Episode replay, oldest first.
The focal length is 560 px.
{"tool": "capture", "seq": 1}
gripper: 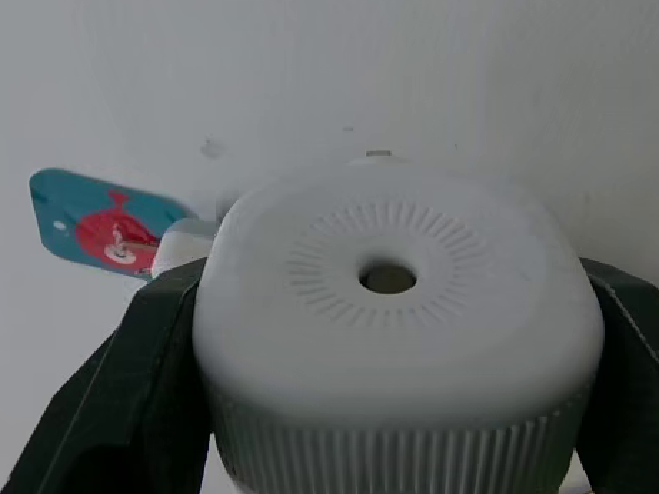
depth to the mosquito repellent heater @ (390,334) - 7 cm.
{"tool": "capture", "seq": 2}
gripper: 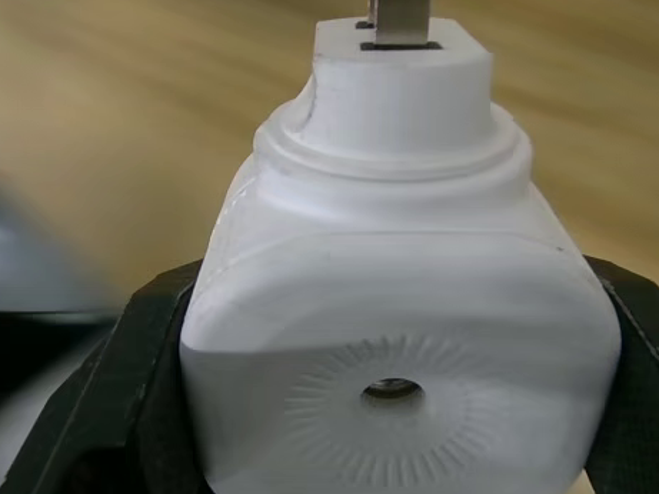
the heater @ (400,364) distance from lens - 7 cm.
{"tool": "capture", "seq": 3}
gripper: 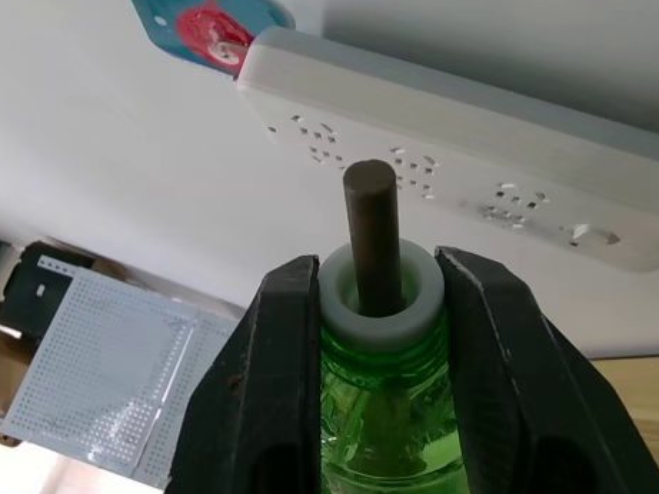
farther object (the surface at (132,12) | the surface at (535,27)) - The surface at (132,12).
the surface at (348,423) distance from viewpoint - 10 cm.
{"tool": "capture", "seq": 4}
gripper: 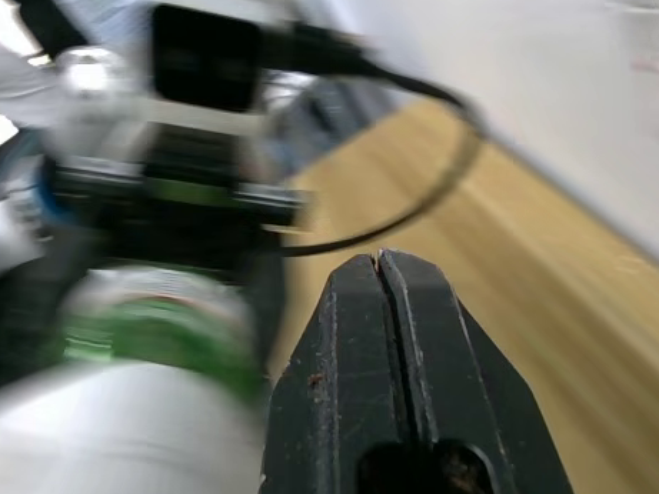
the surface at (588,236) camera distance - 42 cm.
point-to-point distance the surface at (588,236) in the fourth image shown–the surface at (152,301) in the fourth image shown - 38 cm.
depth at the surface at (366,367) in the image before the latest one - 9 cm.
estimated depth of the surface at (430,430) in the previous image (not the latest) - 9 cm.
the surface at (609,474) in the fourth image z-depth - 32 cm.
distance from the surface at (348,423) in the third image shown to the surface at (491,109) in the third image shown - 11 cm.
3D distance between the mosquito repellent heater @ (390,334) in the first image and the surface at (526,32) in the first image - 15 cm.
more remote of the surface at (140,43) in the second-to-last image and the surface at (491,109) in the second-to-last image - The surface at (140,43) in the second-to-last image.
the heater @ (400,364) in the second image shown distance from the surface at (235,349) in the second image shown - 2 cm.
